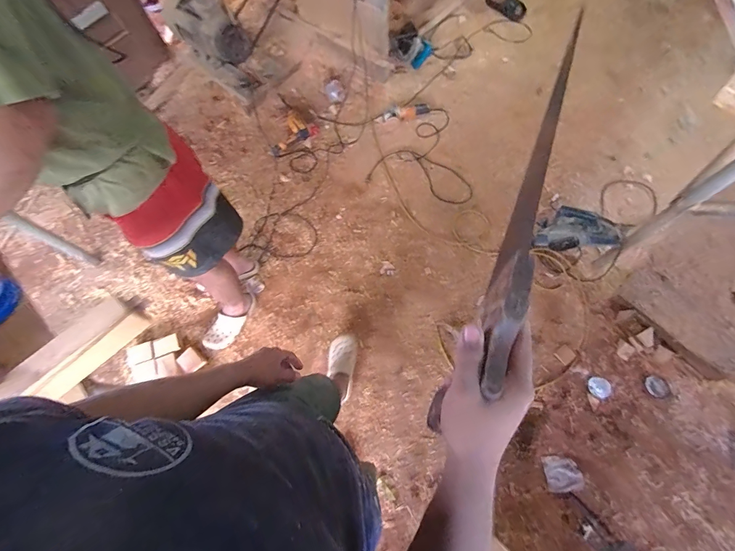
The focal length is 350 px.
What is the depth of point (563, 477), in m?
1.239
